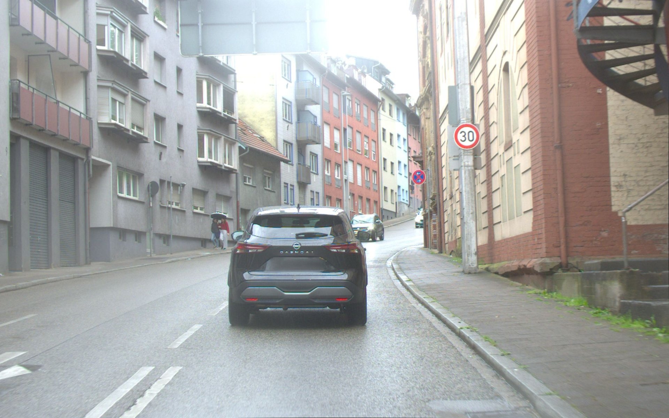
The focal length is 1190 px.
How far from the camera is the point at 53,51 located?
3820cm

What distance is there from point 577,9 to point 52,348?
10.5m

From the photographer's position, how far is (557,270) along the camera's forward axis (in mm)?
19485

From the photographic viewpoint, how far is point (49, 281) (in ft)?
102

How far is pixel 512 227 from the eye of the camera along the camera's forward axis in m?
25.4

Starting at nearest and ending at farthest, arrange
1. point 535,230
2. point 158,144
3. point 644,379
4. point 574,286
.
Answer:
point 644,379 → point 574,286 → point 535,230 → point 158,144

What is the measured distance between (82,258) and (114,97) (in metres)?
6.87

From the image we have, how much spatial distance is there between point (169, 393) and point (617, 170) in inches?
441

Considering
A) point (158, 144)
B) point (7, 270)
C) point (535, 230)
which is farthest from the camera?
point (158, 144)

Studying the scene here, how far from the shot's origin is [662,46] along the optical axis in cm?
1748

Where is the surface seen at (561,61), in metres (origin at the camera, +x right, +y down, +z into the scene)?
(3.78, -2.34, 19.71)

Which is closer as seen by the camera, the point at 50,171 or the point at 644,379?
the point at 644,379

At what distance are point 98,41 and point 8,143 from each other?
1048 cm

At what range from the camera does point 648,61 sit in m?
19.7

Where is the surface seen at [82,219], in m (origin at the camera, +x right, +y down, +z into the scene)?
(-8.68, 0.52, 41.47)

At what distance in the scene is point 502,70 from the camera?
26.4m

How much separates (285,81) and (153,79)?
26893 millimetres

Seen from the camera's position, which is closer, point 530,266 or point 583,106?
point 583,106

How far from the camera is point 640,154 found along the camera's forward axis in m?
19.6

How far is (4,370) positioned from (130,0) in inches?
1440

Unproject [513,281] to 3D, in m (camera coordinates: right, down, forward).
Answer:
(3.71, 1.57, 24.49)

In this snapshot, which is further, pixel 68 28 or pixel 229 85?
pixel 229 85

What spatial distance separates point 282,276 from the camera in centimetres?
1448
